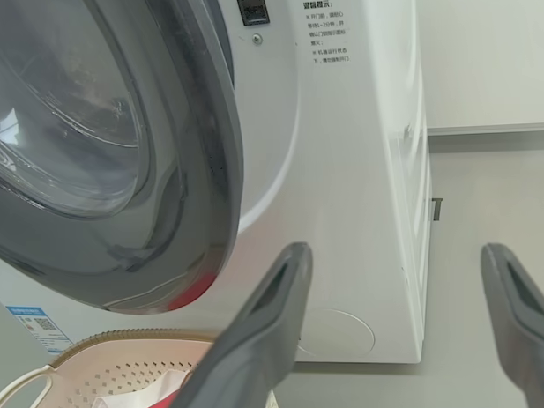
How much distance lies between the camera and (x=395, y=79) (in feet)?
1.21

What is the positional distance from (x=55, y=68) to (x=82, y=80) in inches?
1.16

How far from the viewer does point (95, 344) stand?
21.73 inches

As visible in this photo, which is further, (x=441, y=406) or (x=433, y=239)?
(x=433, y=239)

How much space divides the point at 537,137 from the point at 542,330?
105.9 centimetres

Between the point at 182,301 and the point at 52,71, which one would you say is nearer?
the point at 182,301

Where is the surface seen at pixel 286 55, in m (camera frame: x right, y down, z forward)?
(0.011, -0.116, 0.348)

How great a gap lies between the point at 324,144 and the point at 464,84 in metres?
0.64

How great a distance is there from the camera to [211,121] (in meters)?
0.27

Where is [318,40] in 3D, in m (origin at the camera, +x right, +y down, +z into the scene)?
(0.033, -0.119, 0.317)

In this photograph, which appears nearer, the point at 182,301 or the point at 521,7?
the point at 182,301

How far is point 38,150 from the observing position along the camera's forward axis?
51.1cm

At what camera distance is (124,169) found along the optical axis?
481 mm

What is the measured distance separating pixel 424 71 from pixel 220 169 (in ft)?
2.37

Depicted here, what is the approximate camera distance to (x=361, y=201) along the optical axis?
0.39 meters

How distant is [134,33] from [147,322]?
0.42m

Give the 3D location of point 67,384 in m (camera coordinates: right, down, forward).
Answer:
(-0.227, 0.205, 0.544)

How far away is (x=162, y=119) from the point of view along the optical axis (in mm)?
290

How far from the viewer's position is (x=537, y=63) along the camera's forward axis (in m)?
0.77

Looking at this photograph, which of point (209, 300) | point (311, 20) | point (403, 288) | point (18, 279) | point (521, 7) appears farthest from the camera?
point (521, 7)

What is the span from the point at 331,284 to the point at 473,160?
0.63 meters

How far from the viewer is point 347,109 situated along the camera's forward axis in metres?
0.34

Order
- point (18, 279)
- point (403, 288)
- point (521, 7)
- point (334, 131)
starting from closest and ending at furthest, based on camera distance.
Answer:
1. point (334, 131)
2. point (403, 288)
3. point (18, 279)
4. point (521, 7)
